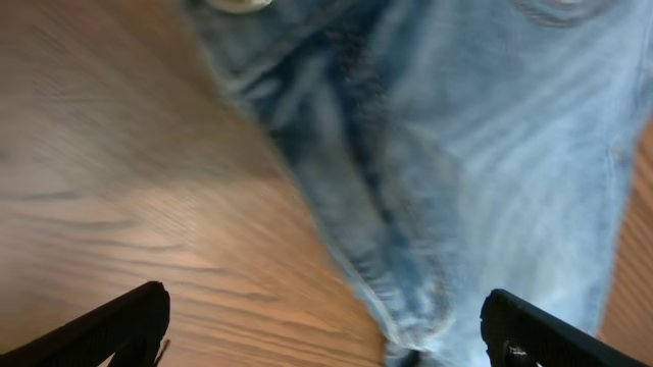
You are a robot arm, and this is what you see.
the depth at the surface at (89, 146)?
16.3 cm or so.
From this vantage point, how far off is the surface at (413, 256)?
24.7 cm from the camera.
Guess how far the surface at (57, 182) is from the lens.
About 16.8 cm.
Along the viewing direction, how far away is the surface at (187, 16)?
The camera is 14.5 cm from the surface at (187, 16).
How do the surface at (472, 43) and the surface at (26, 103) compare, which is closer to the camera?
The closer one is the surface at (26, 103).
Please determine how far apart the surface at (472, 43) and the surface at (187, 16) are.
That's roughly 14.6 cm.
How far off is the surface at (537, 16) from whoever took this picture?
Looks like 18.2 cm.
